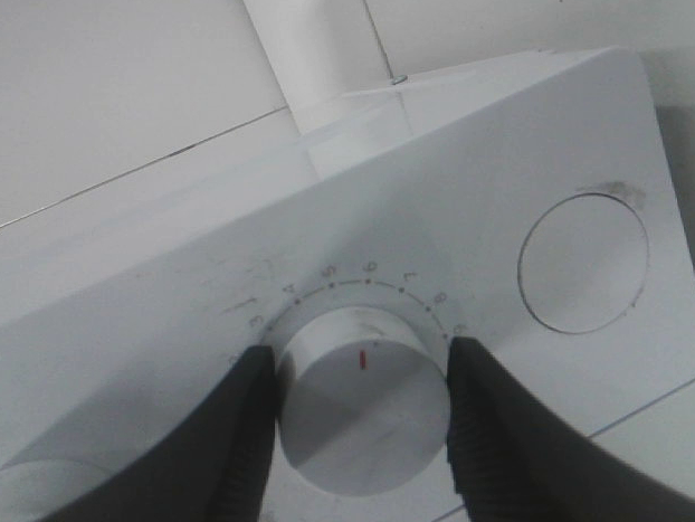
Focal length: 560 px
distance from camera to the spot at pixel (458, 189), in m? 0.125 m
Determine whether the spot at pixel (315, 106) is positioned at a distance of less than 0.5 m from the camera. No
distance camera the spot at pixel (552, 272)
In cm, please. 13.4 cm
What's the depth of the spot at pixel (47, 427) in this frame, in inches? 4.8 in
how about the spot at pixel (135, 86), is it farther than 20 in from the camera Yes
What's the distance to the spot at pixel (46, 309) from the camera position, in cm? 11.5 cm
